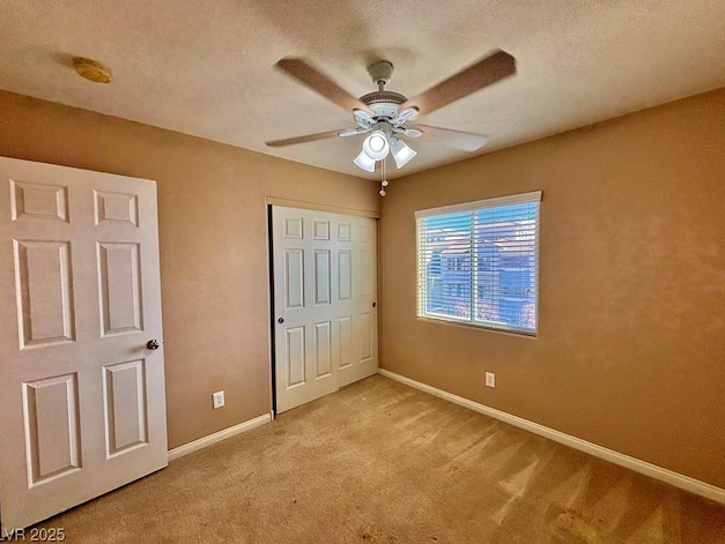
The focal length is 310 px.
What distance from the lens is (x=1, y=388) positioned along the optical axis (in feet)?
5.20

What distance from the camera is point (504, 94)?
71.2 inches

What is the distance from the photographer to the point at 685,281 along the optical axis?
6.23ft

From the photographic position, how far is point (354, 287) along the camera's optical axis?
3.56 metres

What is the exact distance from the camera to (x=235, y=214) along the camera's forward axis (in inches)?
102

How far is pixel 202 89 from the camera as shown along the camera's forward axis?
173 centimetres

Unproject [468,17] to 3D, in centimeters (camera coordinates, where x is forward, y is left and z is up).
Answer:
(123, -42, 100)

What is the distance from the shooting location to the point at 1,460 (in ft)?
5.25

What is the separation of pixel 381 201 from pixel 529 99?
2064 millimetres

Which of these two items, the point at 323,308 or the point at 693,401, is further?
the point at 323,308

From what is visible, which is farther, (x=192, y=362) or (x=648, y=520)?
(x=192, y=362)

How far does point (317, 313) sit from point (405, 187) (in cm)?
170

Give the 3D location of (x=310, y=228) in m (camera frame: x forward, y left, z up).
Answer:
(3.11, 0.52, 0.44)

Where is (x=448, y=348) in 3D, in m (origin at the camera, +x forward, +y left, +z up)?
(3.17, -0.87, -0.78)

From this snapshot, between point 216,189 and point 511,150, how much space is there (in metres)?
2.45

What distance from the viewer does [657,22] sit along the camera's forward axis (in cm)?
127

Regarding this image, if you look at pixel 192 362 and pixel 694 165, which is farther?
pixel 192 362

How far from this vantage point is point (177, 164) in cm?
229

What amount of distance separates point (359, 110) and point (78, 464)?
8.24 feet

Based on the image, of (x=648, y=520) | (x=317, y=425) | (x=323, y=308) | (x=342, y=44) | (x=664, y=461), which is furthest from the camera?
(x=323, y=308)

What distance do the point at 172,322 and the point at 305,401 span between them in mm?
1493

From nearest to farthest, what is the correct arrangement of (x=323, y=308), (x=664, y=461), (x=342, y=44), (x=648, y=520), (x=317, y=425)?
1. (x=342, y=44)
2. (x=648, y=520)
3. (x=664, y=461)
4. (x=317, y=425)
5. (x=323, y=308)

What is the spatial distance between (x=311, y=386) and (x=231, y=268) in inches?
56.6
